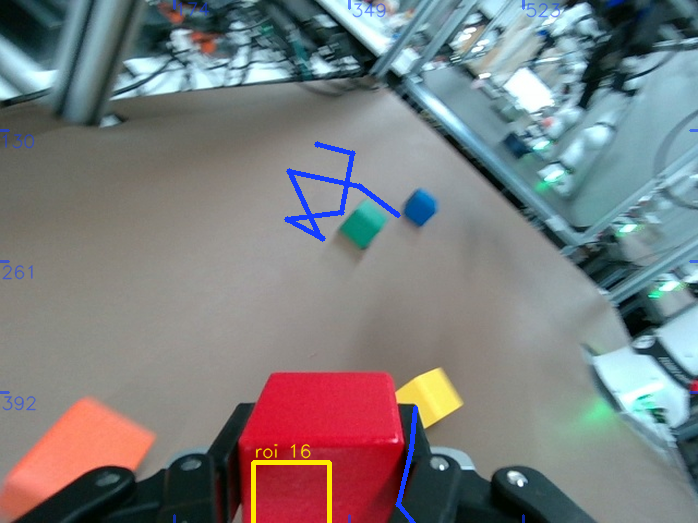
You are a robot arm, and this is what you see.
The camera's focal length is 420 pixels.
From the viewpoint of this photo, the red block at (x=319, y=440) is 127 millimetres away.
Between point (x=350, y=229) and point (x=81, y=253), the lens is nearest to point (x=81, y=253).
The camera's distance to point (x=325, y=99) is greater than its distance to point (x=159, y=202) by 558 millimetres.
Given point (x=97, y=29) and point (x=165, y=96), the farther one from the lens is point (x=165, y=96).
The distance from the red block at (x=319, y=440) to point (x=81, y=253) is 332 millimetres.
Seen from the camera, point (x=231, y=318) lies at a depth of 418 millimetres.
